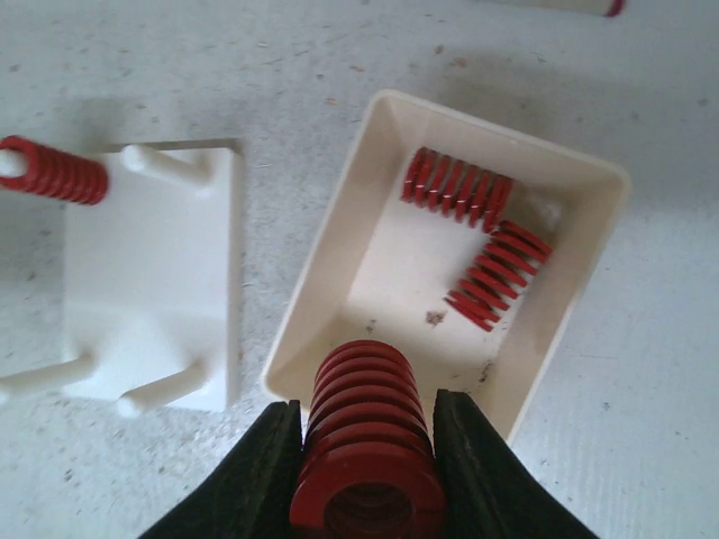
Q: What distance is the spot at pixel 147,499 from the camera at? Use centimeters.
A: About 28 centimeters
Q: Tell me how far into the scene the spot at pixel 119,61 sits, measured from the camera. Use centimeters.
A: About 29 centimeters
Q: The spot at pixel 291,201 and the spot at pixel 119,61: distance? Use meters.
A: About 0.16 meters
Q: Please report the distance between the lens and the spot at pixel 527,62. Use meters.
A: About 0.24 meters
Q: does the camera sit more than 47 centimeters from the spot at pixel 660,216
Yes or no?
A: No
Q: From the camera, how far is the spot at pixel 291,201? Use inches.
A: About 10 inches
